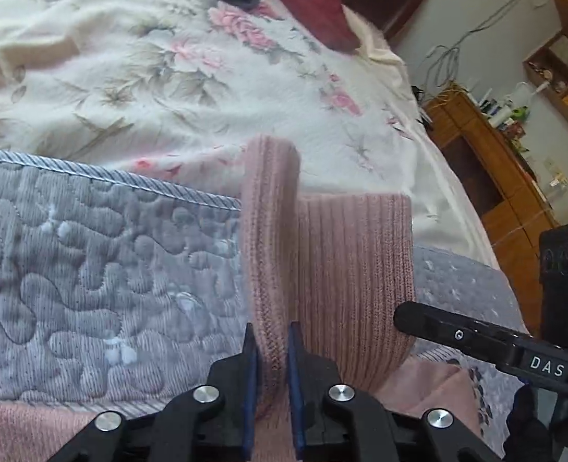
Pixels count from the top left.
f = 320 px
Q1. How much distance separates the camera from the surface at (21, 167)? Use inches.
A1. ~5.8 inches

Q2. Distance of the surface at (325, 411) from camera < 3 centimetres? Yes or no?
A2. no

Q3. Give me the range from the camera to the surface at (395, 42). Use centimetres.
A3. ~155.3 centimetres

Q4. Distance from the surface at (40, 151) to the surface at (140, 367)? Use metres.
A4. ~0.154 metres

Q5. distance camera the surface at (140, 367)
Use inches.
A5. ~6.3 inches

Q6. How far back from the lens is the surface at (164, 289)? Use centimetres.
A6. ~19.9 centimetres

